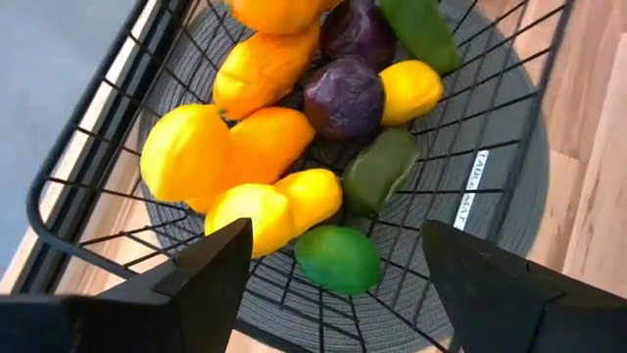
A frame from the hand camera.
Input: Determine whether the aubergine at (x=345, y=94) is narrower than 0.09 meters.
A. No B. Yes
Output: B. Yes
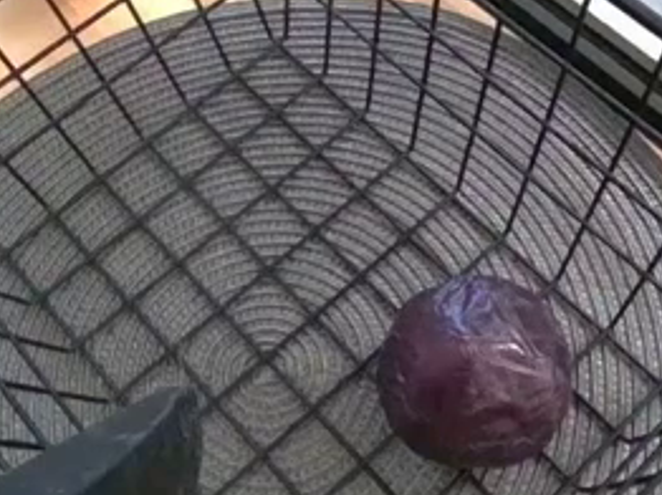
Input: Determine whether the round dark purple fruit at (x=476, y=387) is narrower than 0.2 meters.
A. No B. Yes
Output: B. Yes
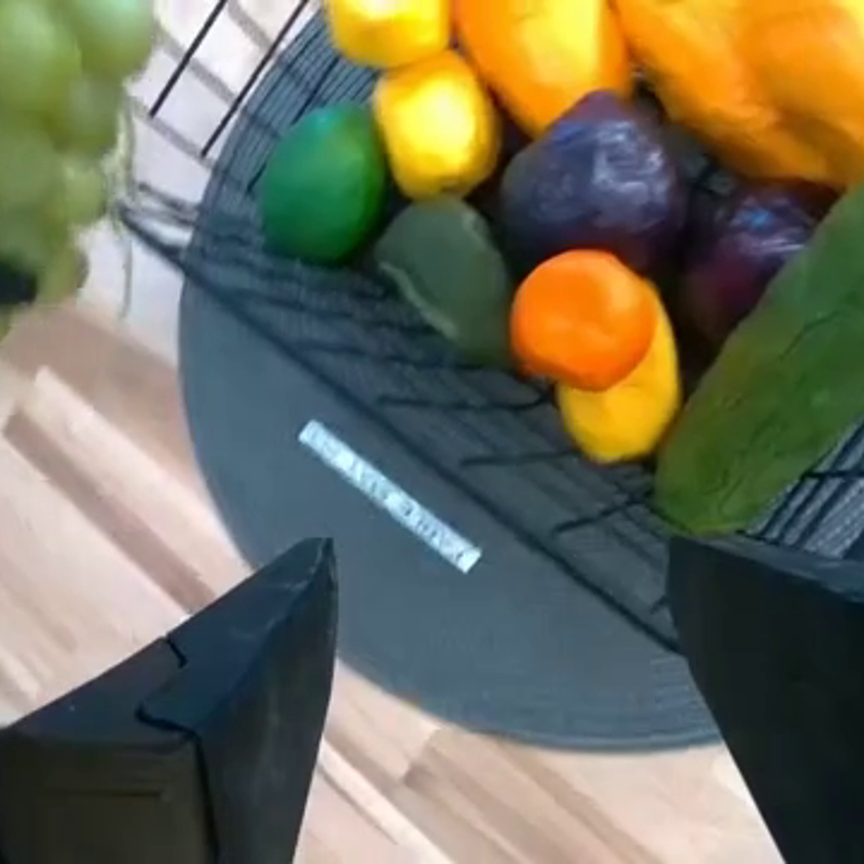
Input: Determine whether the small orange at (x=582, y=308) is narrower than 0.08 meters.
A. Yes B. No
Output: A. Yes
